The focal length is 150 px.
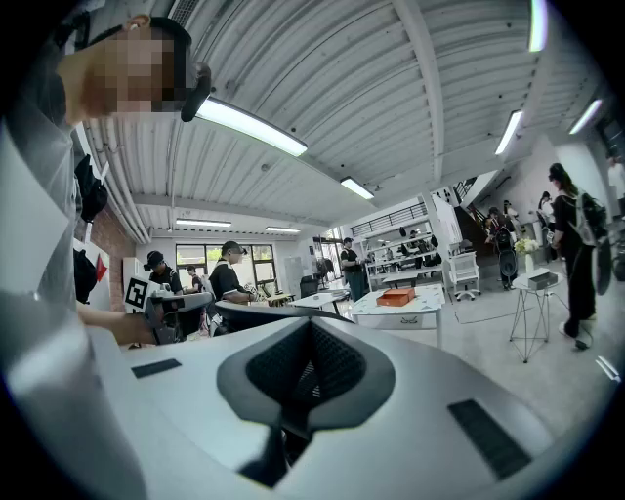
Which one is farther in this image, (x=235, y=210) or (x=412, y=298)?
(x=235, y=210)

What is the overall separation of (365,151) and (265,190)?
6.588 ft

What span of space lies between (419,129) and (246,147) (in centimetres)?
253.6

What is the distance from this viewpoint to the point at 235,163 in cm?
186.1

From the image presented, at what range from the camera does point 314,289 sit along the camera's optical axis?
10.535 ft

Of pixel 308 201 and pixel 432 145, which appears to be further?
pixel 308 201

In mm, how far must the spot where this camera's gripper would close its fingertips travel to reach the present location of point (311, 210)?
4255

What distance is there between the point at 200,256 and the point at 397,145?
5764mm

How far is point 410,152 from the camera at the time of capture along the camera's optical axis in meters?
2.145

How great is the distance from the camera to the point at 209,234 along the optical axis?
13.228 feet

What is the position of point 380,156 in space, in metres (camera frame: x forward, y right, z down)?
(2.253, 1.195, -1.612)

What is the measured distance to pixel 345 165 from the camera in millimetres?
2429

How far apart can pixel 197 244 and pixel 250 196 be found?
2.821m

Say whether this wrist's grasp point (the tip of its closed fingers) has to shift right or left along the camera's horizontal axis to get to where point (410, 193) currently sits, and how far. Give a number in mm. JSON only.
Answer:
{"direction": "right", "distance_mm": 2722}

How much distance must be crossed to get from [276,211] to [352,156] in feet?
7.835

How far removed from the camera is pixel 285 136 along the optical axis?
1258mm

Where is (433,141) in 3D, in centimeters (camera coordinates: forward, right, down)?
(178.1, 206.5, -182.9)

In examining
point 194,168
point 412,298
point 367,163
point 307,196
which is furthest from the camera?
point 307,196

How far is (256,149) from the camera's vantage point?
5.654 ft

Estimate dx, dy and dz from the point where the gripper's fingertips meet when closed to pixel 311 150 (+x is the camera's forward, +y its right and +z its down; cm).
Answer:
(185.2, -2.7, -148.1)

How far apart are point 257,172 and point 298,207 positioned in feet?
5.809

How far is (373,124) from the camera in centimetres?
155.5

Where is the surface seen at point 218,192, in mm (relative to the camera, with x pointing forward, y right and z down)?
(2436, -1816, -1036)

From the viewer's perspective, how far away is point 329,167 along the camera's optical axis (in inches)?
95.48

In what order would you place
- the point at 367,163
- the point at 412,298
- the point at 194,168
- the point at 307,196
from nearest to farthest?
the point at 412,298
the point at 194,168
the point at 367,163
the point at 307,196

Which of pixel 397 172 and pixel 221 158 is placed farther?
pixel 397 172

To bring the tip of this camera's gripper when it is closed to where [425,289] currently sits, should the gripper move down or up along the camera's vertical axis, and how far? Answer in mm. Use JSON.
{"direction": "down", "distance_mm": 348}
